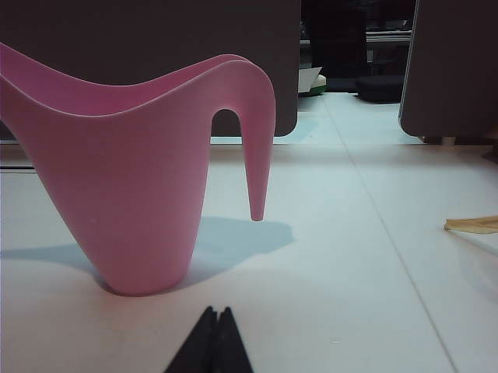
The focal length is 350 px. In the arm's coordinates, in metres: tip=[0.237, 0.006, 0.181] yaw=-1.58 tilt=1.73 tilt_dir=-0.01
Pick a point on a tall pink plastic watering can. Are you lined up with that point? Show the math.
Tall pink plastic watering can: at (133, 178)
Spot straight below the gripper: below the picture
Offset right in the picture ≈ -0.086 m
Offset up in the picture ≈ 0.172 m
Picture right, in the arm's axes = (cos(yaw), sin(yaw)) = (cos(-1.58), sin(-1.58)) = (-0.009, -1.000)
Picture up, in the arm's axes = (-sin(yaw), cos(yaw)) = (1.000, -0.009)
Move = offset right * picture right + offset up * picture up = -0.086 * (-0.009, -1.000) + 0.172 * (1.000, -0.009) = (0.173, 0.084) m
Target = tip + move = (0.237, 0.006) + (0.173, 0.084) = (0.410, 0.090) m
Distance to move = sqrt(0.173^2 + 0.084^2) = 0.192 m
Lined up (within 0.02 m)? 0.192 >= 0.02, so no
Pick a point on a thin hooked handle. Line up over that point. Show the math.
Thin hooked handle: at (257, 148)
Spot straight below the gripper: below the picture
Offset right in the picture ≈ 0.007 m
Offset up in the picture ≈ 0.238 m
Picture right, in the arm's axes = (cos(yaw), sin(yaw)) = (cos(-1.58), sin(-1.58)) = (-0.009, -1.000)
Picture up, in the arm's axes = (-sin(yaw), cos(yaw)) = (1.000, -0.009)
Move = offset right * picture right + offset up * picture up = 0.007 * (-0.009, -1.000) + 0.238 * (1.000, -0.009) = (0.238, -0.009) m
Target = tip + move = (0.237, 0.006) + (0.238, -0.009) = (0.475, -0.003) m
Distance to move = sqrt(0.238^2 + (-0.009)^2) = 0.238 m
Lined up to begin with (within 0.02 m)? 0.238 >= 0.02, so no
